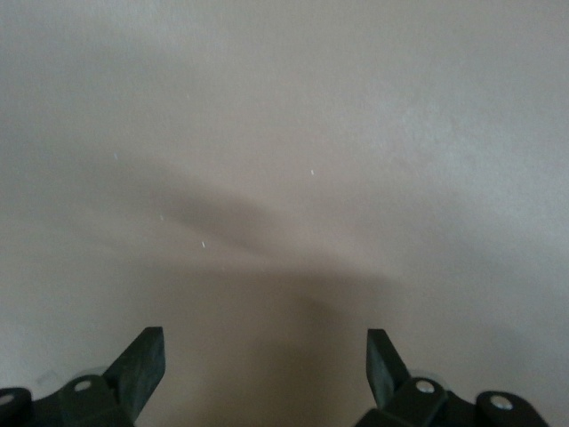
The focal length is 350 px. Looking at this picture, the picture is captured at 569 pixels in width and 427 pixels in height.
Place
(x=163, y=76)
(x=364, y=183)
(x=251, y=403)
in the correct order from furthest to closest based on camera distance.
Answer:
1. (x=251, y=403)
2. (x=364, y=183)
3. (x=163, y=76)

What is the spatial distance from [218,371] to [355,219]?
173mm

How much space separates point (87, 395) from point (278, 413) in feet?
0.820

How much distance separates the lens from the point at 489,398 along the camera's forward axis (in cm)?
9.9

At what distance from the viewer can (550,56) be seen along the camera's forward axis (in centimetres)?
22.6

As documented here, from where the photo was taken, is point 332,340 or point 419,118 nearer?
point 419,118

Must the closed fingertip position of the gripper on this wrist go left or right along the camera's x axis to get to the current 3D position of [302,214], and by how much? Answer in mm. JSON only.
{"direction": "right", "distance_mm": 22}

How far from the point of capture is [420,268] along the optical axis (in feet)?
0.889

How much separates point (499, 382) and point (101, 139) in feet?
1.266

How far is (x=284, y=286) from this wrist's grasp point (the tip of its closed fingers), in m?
0.106

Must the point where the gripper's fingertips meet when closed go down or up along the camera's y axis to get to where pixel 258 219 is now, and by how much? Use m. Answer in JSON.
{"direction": "up", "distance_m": 0.061}

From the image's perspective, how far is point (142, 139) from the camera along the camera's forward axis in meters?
0.230

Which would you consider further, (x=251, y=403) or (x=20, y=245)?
(x=251, y=403)

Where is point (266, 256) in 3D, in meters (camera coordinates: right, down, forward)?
(-0.016, 0.030, 0.261)

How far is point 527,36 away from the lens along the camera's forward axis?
0.222 m

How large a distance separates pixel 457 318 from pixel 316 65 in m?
0.231

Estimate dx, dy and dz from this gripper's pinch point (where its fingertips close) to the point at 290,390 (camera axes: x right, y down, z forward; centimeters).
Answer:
(1.3, 9.1, 13.8)

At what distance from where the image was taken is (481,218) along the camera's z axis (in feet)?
0.854

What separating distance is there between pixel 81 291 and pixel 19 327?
0.062 m

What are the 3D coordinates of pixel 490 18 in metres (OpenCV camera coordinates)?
(0.129, -0.127, 0.217)

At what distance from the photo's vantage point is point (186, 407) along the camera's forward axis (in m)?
0.303

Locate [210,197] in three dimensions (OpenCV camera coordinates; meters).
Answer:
(-0.055, -0.014, 0.245)

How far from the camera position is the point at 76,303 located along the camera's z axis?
26.6 cm

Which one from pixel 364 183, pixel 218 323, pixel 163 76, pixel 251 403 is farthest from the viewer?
pixel 251 403

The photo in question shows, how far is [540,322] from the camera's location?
0.961 feet

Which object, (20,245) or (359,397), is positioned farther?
(359,397)

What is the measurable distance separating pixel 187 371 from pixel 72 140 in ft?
0.658
